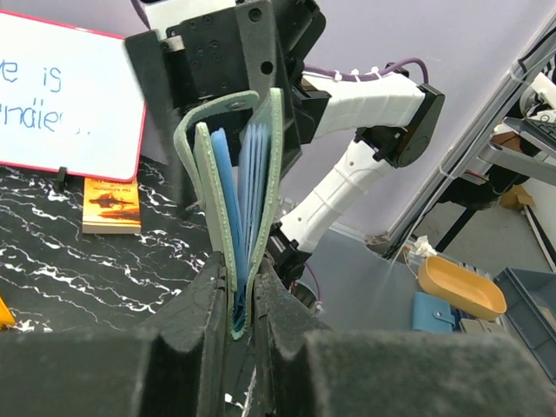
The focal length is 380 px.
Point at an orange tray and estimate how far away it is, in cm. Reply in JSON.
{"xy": [446, 280], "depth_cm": 86.1}
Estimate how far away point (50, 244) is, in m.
0.664
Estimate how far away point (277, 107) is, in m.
0.123
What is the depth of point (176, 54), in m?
0.244
